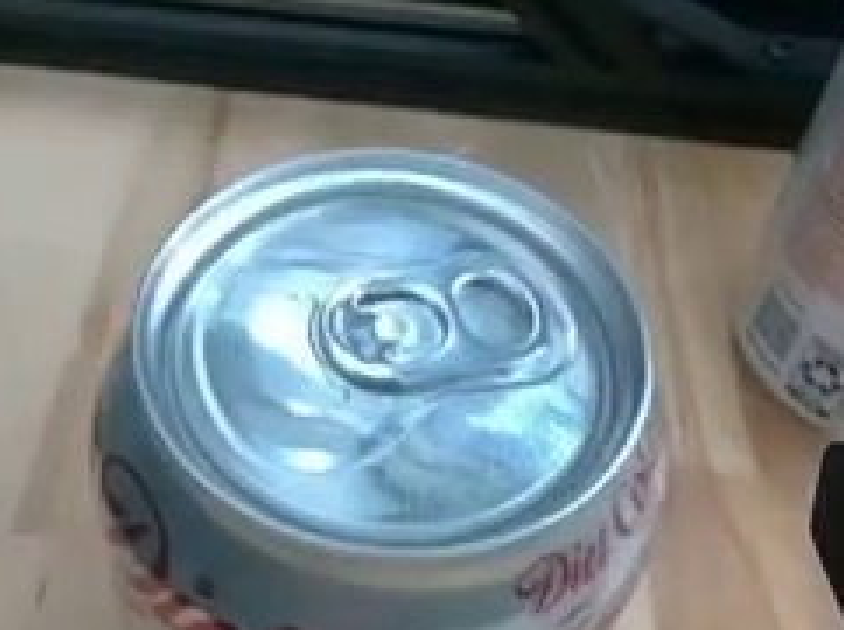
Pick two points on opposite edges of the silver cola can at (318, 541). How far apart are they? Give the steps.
Physical span ≈ 5.7 cm
Edge pixels: (117, 560), (658, 511)
Span in the image = √((658 - 117)² + (560 - 511)²) = 543 px
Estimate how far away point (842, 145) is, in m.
0.220
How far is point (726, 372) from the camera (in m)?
0.273
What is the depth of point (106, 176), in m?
0.310
